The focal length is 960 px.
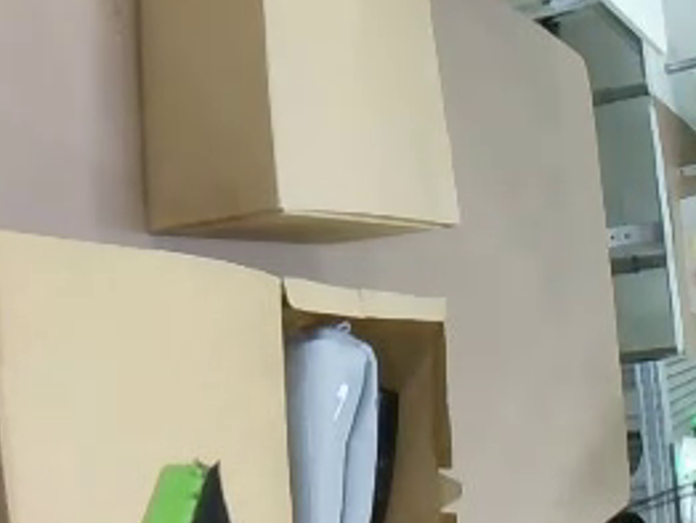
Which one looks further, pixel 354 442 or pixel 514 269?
pixel 514 269

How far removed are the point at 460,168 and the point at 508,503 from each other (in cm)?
30.7

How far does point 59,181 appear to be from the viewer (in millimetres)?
451

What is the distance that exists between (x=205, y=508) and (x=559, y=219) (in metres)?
0.964

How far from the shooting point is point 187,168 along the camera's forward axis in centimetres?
48.4

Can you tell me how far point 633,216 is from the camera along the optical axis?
93.44 inches

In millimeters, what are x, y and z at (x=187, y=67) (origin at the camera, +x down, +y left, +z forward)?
(-99, 84, 485)

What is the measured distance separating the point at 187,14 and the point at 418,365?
264 mm

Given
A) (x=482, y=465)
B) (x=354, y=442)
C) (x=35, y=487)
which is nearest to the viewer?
(x=35, y=487)

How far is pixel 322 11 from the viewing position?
498 mm

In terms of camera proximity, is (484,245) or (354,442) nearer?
(354,442)

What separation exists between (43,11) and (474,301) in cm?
49.6

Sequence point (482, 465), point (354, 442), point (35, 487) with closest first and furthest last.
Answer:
point (35, 487) → point (354, 442) → point (482, 465)

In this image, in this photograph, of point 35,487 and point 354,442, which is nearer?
point 35,487

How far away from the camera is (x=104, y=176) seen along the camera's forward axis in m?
0.478

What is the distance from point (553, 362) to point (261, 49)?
626 millimetres

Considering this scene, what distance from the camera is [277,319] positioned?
44.4 cm

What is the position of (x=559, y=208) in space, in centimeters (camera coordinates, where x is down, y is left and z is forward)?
(-6.0, -23.7, 106.6)

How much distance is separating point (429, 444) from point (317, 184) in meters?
0.212

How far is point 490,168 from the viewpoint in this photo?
0.906 meters

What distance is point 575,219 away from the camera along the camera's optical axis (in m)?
1.098

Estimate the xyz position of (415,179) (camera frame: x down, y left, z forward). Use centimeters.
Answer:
(-4.8, -3.9, 55.6)

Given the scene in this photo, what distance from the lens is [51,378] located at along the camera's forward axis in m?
0.298
